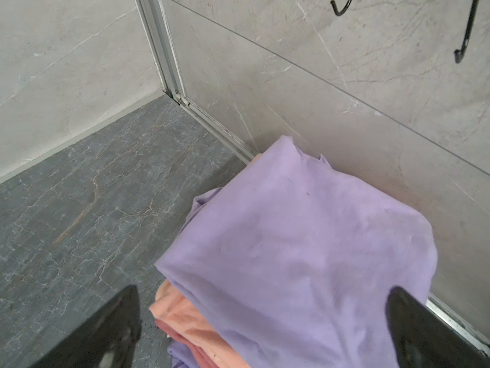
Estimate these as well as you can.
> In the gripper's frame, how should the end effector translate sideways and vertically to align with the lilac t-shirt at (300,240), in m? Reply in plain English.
To line the gripper up with the lilac t-shirt at (300,240) in its own frame, it should move 0.039 m to the right and 0.095 m down.
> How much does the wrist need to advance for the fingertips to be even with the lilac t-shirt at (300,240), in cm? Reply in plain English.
Along the gripper's pointing direction, the lilac t-shirt at (300,240) lies ahead of the fingertips by 12.3 cm.
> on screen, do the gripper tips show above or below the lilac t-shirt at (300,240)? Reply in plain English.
The gripper tips appear below the lilac t-shirt at (300,240) in the photo.
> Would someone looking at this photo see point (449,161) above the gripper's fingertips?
Yes.
